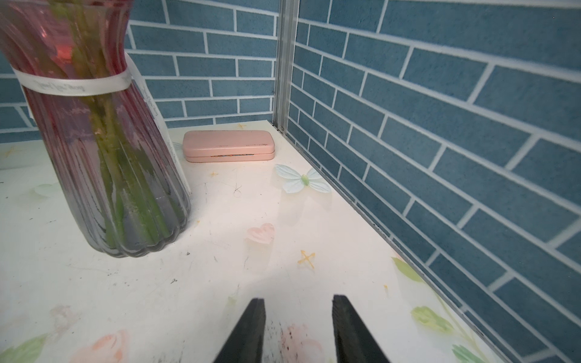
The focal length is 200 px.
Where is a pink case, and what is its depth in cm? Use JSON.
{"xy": [216, 145], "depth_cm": 37.8}
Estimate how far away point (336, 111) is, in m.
0.41
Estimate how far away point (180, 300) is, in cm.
20.4
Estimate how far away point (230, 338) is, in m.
0.07
